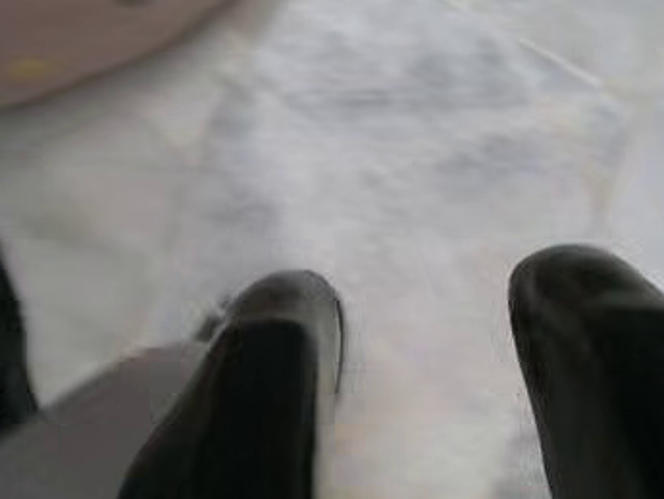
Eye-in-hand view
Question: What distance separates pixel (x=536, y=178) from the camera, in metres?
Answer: 0.607 m, roughly.

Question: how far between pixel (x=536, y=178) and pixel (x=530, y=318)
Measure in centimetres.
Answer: The distance is about 53.4 cm.

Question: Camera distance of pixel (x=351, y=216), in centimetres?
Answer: The camera is 61.6 cm from pixel (x=351, y=216).

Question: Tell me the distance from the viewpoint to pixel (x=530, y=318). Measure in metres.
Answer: 0.094 m from the camera.

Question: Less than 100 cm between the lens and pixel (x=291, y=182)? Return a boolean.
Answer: True

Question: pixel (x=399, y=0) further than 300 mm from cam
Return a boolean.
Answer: True

